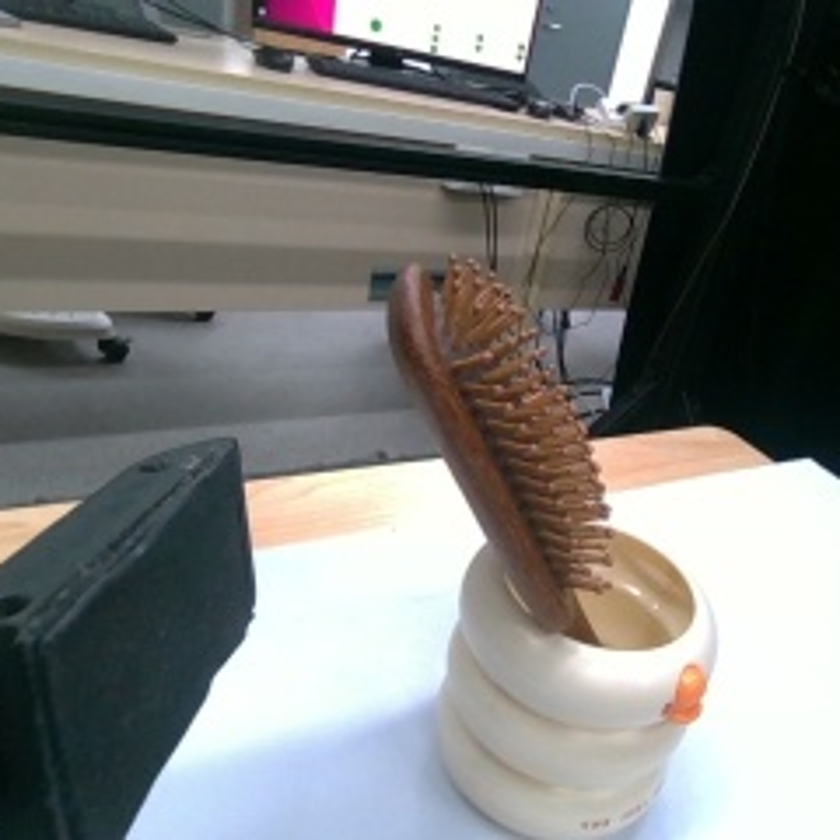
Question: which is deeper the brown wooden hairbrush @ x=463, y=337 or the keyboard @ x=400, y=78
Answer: the keyboard

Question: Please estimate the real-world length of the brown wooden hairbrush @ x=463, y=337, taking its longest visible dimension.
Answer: ~10.5 centimeters

